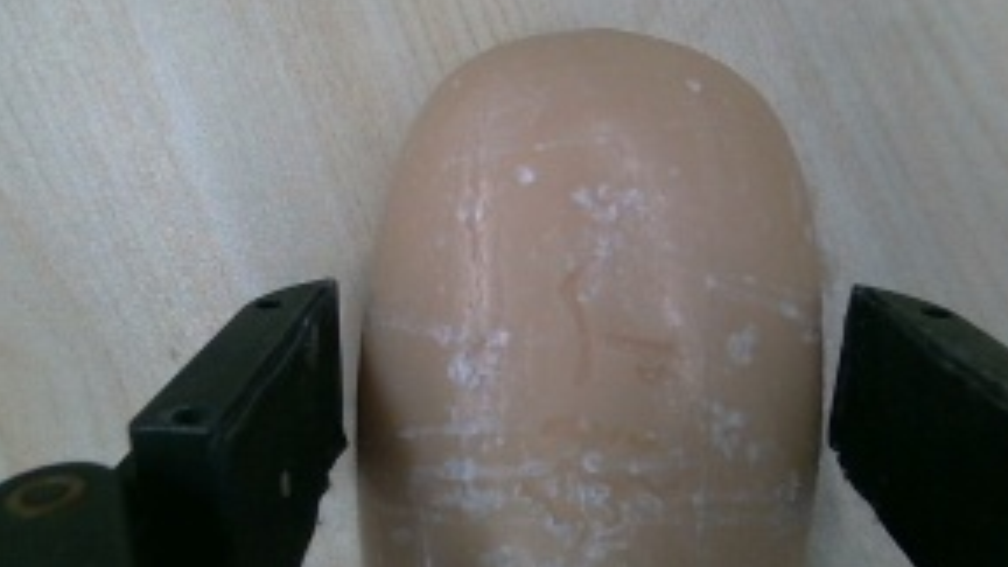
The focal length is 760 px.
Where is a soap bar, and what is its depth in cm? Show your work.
Pixel: (589, 358)
Edge pixels: (362, 362), (817, 362)
Span in the image = 817 - 362 = 455 px
Actual span ≈ 4.7 cm
Distance from the camera = focal length × actual span / span in the image = 760 × 4.7 / 455 = 7.9 cm
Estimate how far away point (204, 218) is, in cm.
11.2
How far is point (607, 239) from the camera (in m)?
0.088
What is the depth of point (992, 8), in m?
0.115
